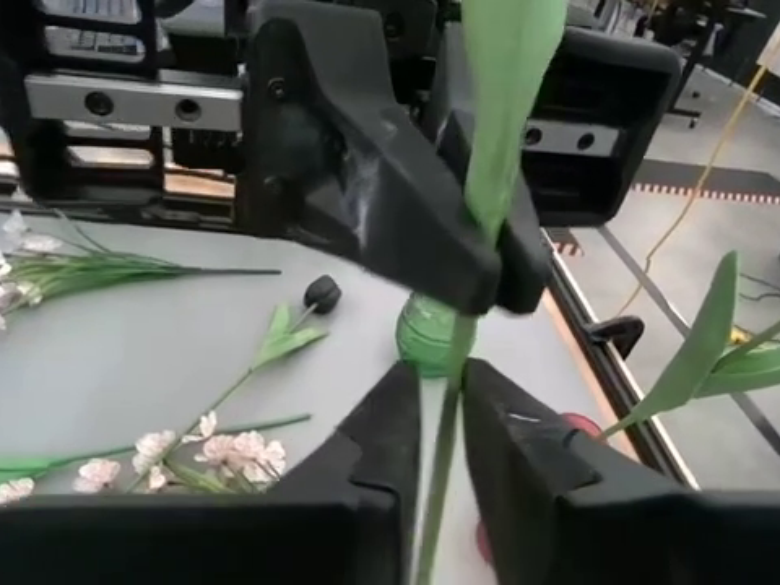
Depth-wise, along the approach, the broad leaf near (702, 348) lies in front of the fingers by 12.0 cm.
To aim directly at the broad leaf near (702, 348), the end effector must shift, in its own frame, down.
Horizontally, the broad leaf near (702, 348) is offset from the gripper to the right.
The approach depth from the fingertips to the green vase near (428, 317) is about 34.0 cm.
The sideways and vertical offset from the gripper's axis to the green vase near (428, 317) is 2.3 cm right and 13.0 cm down.
